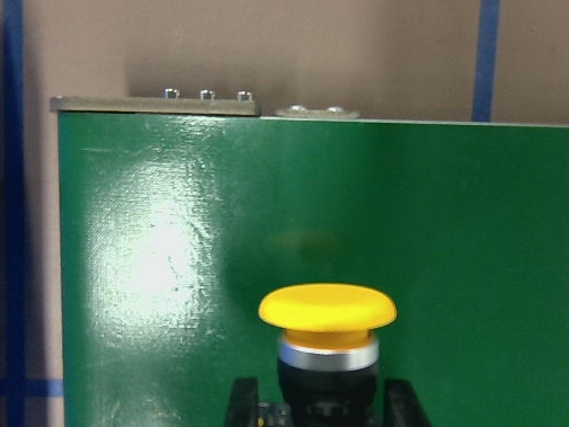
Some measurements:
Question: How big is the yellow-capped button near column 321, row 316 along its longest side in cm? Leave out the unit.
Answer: 4.1

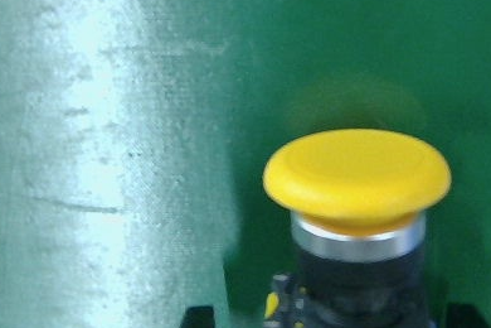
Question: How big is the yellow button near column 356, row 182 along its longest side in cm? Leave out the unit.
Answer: 4.1

